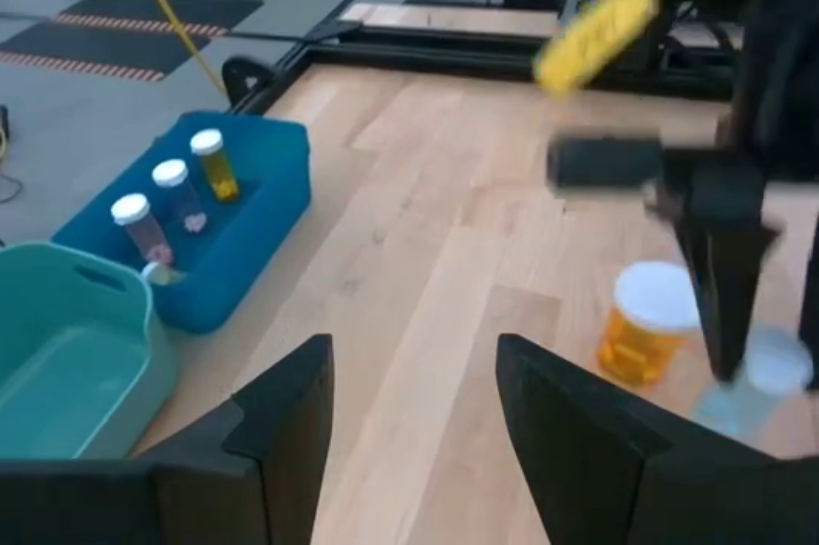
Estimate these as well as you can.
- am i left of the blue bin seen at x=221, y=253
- No.
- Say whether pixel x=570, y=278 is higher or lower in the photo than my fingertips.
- Higher.
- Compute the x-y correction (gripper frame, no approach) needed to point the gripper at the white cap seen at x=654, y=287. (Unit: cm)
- 14.0 cm to the right; 4.3 cm down.
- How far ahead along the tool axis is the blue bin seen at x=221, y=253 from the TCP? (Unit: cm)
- 22.4 cm.
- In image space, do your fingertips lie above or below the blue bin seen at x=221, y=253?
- Below.
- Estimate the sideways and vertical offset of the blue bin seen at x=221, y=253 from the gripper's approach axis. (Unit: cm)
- 11.2 cm to the left; 4.8 cm down.
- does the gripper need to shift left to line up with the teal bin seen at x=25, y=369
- Yes.
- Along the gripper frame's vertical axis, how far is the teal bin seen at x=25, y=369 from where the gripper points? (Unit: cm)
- 12.9 cm down.
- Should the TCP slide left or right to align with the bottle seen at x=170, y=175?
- Left.
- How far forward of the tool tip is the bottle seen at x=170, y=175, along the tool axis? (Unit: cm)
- 29.4 cm.
